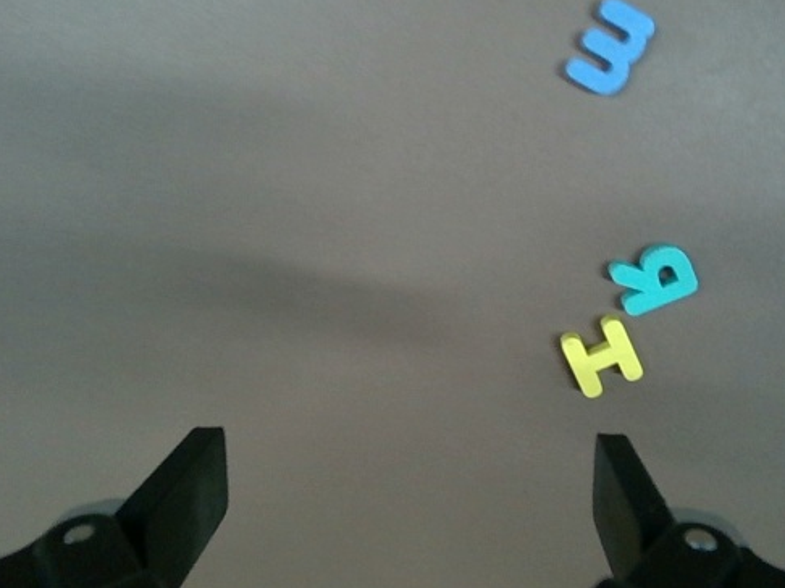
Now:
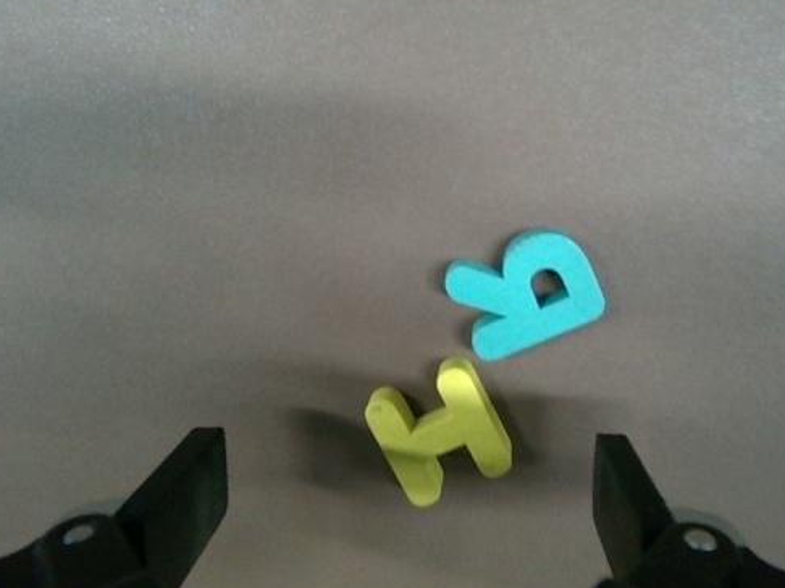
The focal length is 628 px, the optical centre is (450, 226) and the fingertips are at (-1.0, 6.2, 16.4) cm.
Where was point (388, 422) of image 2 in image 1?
[575, 350]
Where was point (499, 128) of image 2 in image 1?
[642, 189]
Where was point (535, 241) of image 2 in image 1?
[661, 250]
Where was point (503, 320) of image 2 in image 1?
[641, 293]
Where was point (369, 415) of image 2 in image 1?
[564, 346]
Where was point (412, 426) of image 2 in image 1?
[587, 352]
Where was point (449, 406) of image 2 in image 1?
[609, 341]
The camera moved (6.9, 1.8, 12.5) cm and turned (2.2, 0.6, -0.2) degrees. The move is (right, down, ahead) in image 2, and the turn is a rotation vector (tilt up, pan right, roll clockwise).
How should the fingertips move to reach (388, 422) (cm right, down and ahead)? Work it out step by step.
In image 1: (575, 350)
Lens distortion: small
Corrected for the turn = (575, 350) rotated by (-2.2, -0.6, 0.2) degrees = (569, 375)
Shift in x = 569 − 388 = 181 px
Pixels from centre = 569 − 450 = 119 px
Depth = (focal length × move right − pixels from centre × move ahead) / shift = (628 × 6.9 − 119 × 12.5) / 181 = (4333.2 − 1487.5) / 181 = 2845.7 / 181 = 15.7 cm
Right of the camera = (x − centre x) × depth / focal length = (388 − 450) × 15.7 / 628 = -1.6 cm
Down from the camera = (y − centre y) × depth / focal length = (422 − 226) × 15.7 / 628 = 4.9 cm
Offset = (right, down, depth) − fingertips = (-1.6, 4.9, 15.7) − (-1.0, 6.2, 16.4) = (-0.6, -1.3, -0.7) cm
Would the fingertips close on that exact spot? maybe
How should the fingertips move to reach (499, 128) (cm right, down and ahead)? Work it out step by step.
In image 1: (642, 189)
Lens distortion: small
Corrected for the turn = (642, 189) rotated by (-2.2, -0.6, 0.2) degrees = (635, 214)
Shift in x = 635 − 499 = 136 px
Pixels from centre = 635 − 450 = 185 px
Depth = (focal length × move right − pixels from centre × move ahead) / shift = (628 × 6.9 − 185 × 12.5) / 136 = (4333.2 − 2312.5) / 136 = 2020.7 / 136 = 14.9 cm
Right of the camera = (x − centre x) × depth / focal length = (499 − 450) × 14.9 / 628 = 1.2 cm
Down from the camera = (y − centre y) × depth / focal length = (128 − 226) × 14.9 / 628 = -2.3 cm
Offset = (right, down, depth) − fingertips = (1.2, -2.3, 14.9) − (-1.0, 6.2, 16.4) = (2.2, -8.5, -1.5) cm
Would the fingertips close on that exact spot? no
